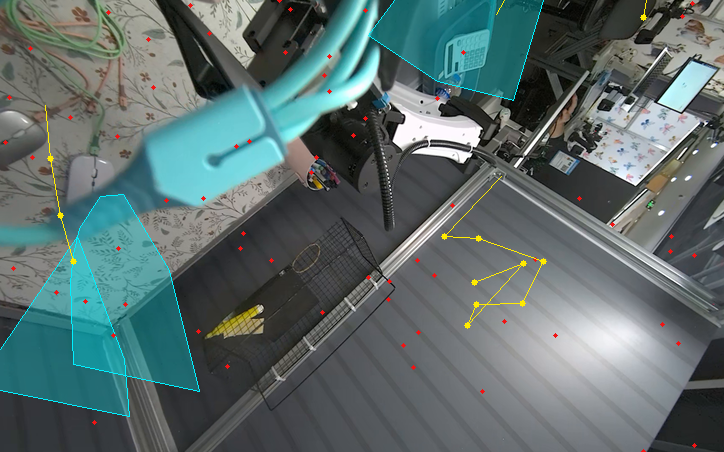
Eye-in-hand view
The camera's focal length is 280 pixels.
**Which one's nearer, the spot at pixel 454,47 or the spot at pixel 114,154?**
The spot at pixel 114,154

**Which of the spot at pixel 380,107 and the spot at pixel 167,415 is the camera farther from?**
The spot at pixel 167,415

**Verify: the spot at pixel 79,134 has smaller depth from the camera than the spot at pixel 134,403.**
Yes

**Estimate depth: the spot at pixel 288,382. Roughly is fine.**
25 inches

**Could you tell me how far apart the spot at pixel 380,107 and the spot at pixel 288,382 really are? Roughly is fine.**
22 inches

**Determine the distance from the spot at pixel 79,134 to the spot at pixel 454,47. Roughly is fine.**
37 inches

